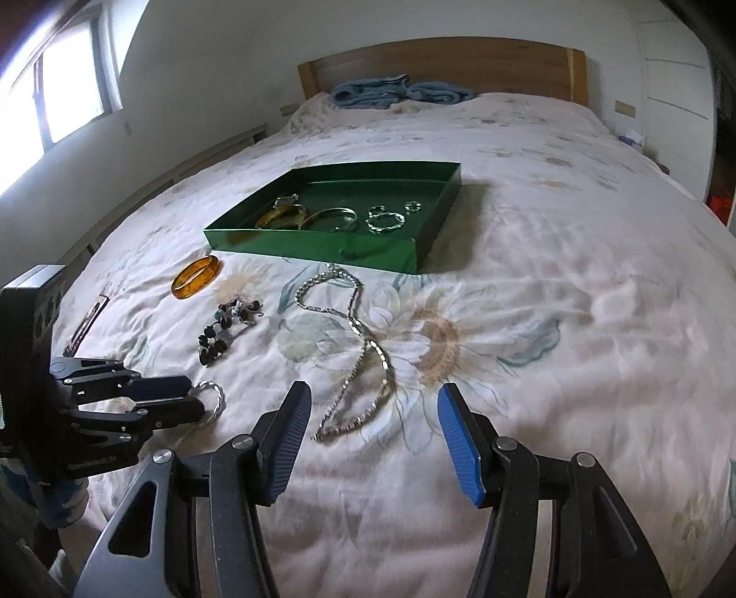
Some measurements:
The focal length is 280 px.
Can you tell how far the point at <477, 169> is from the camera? 15 in
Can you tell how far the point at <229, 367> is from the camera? 8 in
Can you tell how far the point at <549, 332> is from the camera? 6 in
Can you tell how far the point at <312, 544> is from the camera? 4 in
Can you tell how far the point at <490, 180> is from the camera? 14 in
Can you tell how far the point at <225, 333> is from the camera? 9 in
